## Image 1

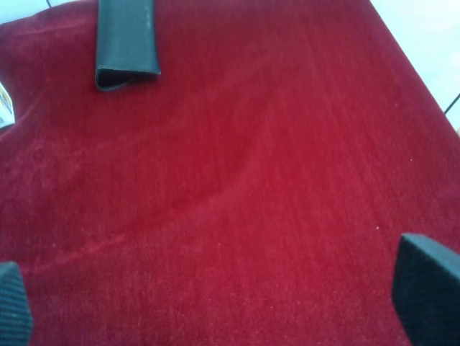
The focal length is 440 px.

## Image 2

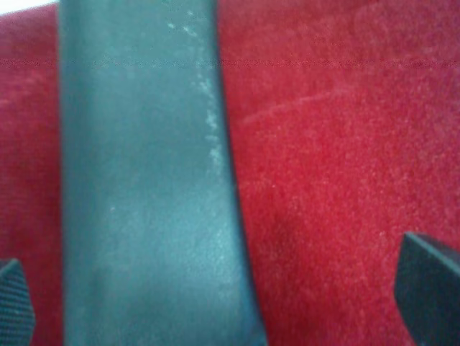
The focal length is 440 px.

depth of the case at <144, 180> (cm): 16.2
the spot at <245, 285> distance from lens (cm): 16.1
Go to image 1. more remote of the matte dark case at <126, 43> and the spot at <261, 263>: matte dark case at <126, 43>
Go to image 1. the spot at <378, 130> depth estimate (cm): 45.1
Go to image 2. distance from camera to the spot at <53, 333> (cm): 18.5
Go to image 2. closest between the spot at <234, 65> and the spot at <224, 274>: spot at <224, 274>
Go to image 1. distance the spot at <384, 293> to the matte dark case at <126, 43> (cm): 36.8
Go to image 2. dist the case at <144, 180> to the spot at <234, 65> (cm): 7.9
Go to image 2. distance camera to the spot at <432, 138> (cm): 18.9
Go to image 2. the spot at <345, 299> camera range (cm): 17.5
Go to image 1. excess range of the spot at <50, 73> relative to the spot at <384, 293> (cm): 16.4
